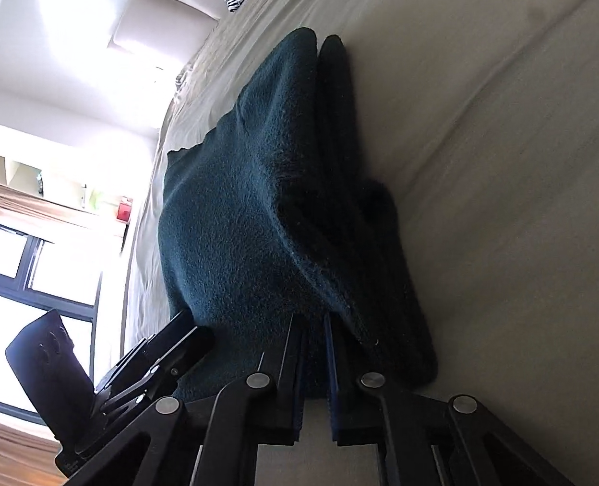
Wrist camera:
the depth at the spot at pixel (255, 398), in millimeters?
71 mm or so.

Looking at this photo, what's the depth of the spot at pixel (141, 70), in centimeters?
Maybe 163.1 cm.

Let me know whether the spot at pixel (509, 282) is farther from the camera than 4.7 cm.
yes

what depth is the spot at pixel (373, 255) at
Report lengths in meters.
0.118 m.

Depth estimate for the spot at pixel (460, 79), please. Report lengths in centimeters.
11.2 cm or so.

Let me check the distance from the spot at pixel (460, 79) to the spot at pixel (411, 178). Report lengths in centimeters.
Looks like 5.8 cm.

